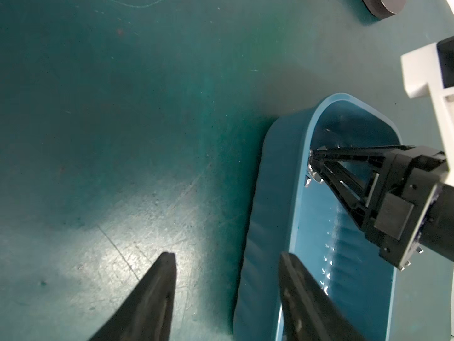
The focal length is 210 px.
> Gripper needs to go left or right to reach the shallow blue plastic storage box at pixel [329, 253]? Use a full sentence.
To bring the tool in line with the shallow blue plastic storage box at pixel [329, 253], nudge it right.
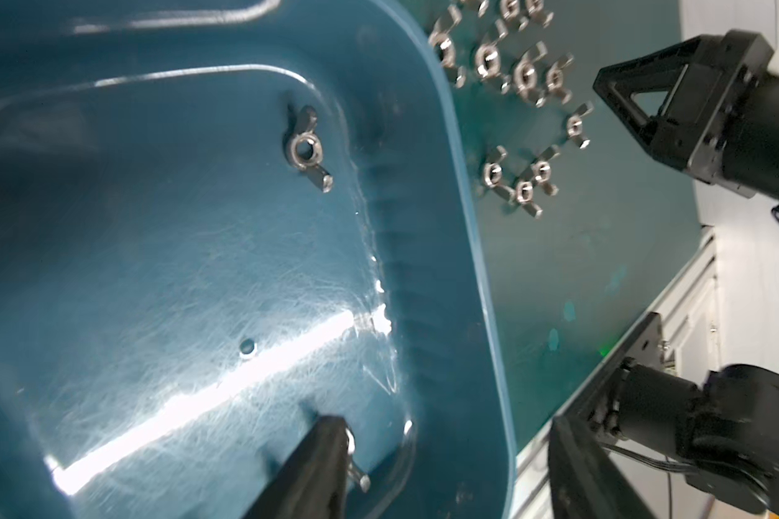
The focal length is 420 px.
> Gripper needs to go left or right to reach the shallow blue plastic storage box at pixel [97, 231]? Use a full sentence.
To bring the tool in line with the shallow blue plastic storage box at pixel [97, 231], nudge it left.
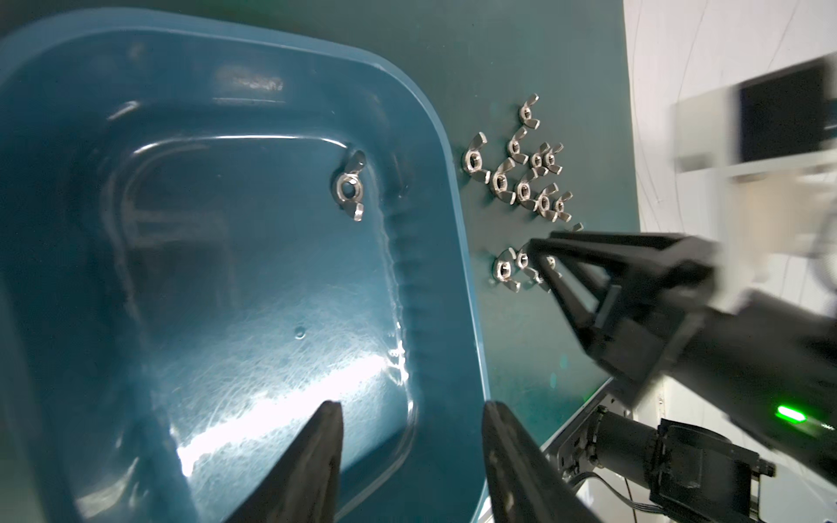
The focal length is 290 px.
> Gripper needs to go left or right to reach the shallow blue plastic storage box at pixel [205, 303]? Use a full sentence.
To bring the tool in line with the shallow blue plastic storage box at pixel [205, 303], nudge it left.
